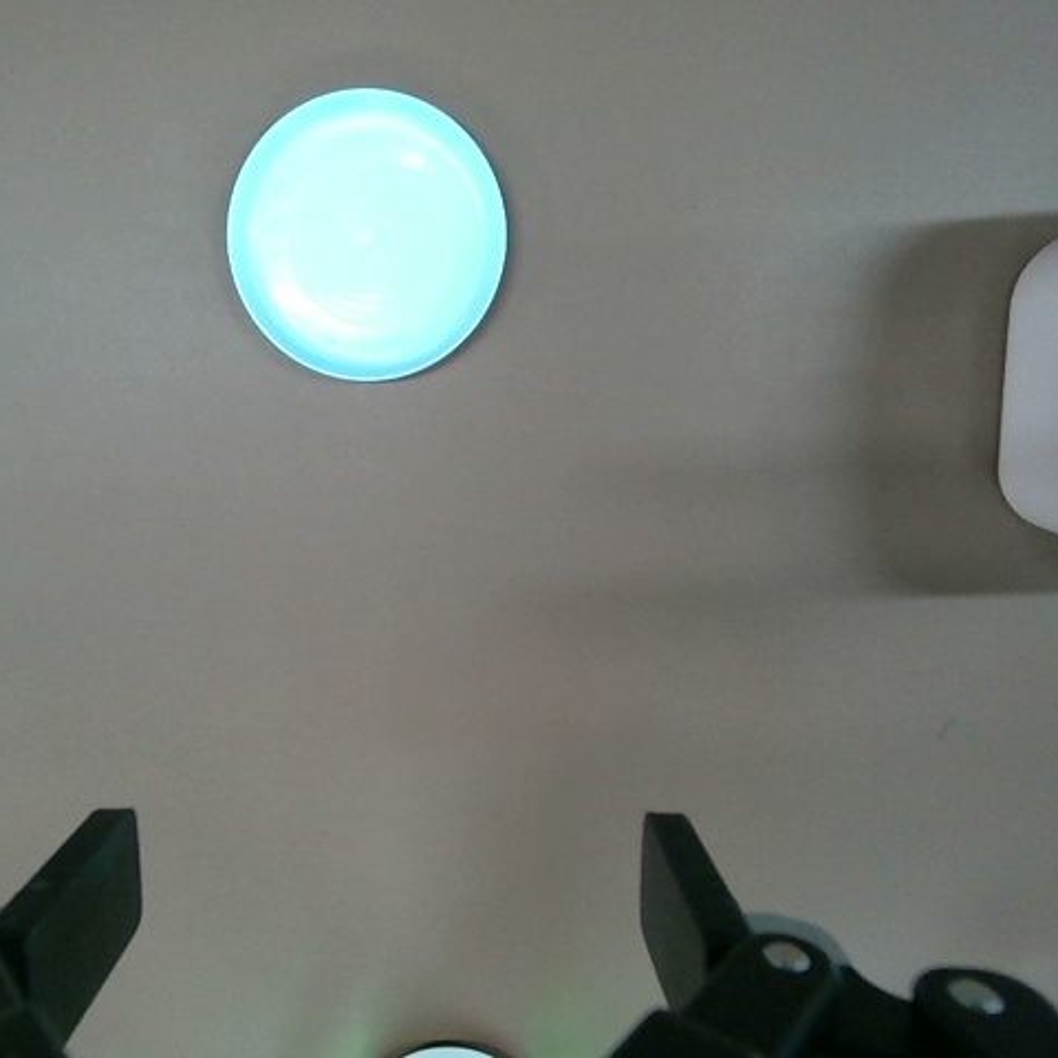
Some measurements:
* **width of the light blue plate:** 185 millimetres
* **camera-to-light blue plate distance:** 569 millimetres
